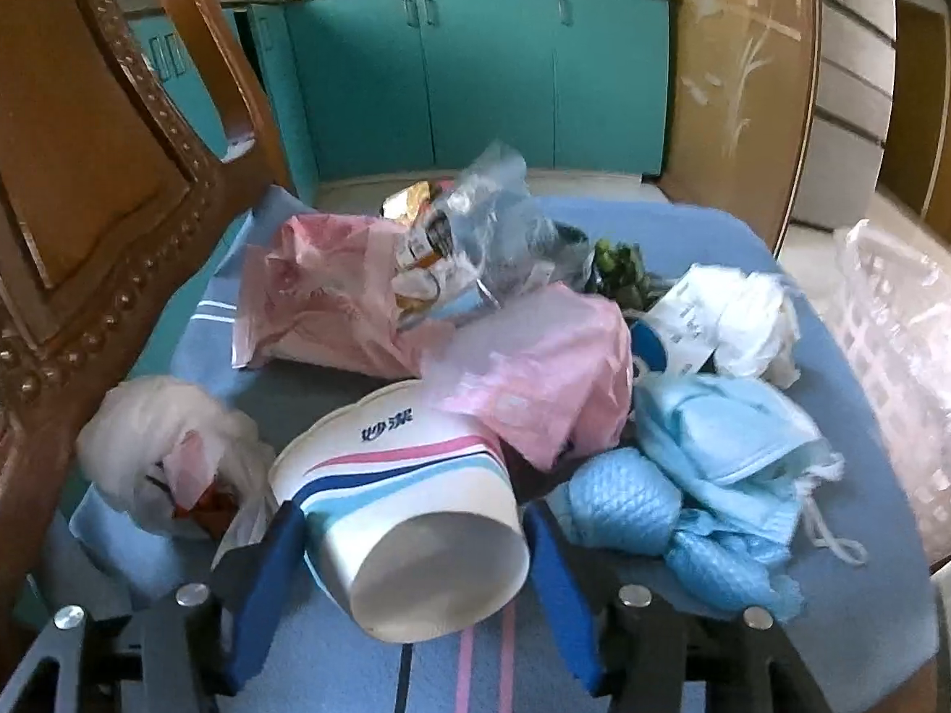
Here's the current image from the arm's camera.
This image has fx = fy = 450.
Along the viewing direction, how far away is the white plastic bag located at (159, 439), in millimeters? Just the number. 141
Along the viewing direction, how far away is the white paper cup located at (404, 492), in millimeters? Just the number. 108
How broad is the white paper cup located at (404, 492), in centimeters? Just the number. 5.9
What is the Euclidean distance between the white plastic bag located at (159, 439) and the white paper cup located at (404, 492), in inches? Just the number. 3.7
